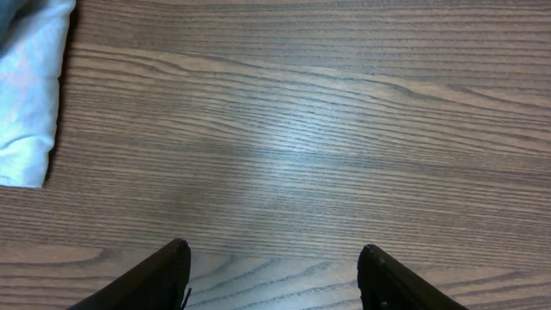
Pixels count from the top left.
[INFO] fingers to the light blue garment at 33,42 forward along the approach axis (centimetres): 12.6
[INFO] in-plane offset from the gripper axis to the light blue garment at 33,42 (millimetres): 160 to the left; 59 up
